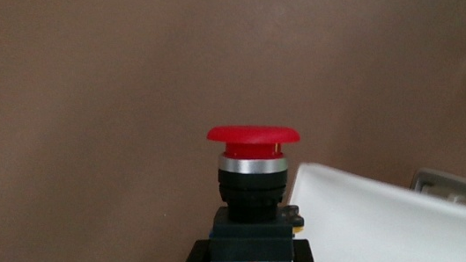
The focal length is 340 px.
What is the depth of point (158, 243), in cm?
40.0
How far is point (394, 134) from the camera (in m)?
0.40
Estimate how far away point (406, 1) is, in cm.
39.1
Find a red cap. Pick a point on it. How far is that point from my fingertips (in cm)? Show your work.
Where the fingertips would meet: at (251, 257), depth ≈ 16.4 cm
Red cap: at (247, 142), depth ≈ 13.5 cm
Forward = object depth − fingertip depth = 13.5 − 16.4 = -2.9 cm
Right of the fingertips ≈ 0.0 cm
Down from the fingertips ≈ -5.6 cm
Straight-line distance = √(forward² + right² + down²) = √((-2.9)² + 0.0² + (-5.6)²) = 6.3 cm
